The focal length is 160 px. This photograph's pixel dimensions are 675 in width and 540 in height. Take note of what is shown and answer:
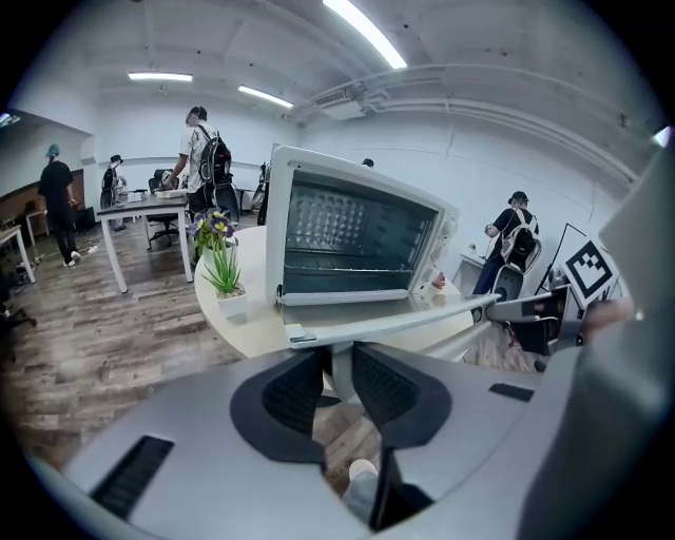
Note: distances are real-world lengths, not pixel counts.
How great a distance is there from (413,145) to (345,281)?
324.0 cm

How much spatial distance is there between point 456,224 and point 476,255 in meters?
2.273

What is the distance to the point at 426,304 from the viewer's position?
0.410 metres

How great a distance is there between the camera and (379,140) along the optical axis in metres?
2.697

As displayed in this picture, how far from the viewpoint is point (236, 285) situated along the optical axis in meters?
0.256

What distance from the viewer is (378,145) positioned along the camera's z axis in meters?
2.732

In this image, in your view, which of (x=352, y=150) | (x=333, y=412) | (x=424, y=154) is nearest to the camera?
(x=333, y=412)

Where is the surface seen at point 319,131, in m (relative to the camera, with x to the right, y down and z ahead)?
(-0.477, -3.895, 3.760)

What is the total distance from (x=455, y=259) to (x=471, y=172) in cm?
138.6

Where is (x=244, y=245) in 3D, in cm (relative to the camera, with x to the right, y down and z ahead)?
(-33.4, -7.8, 53.3)

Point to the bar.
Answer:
(390, 322)

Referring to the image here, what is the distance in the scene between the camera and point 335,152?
3487 mm

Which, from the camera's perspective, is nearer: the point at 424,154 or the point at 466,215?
the point at 466,215

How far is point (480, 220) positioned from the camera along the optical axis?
5.909ft

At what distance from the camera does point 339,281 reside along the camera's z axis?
1.081ft

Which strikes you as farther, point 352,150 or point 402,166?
point 352,150

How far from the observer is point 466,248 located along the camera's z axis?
1993 mm

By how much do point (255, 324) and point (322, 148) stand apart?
485.9cm
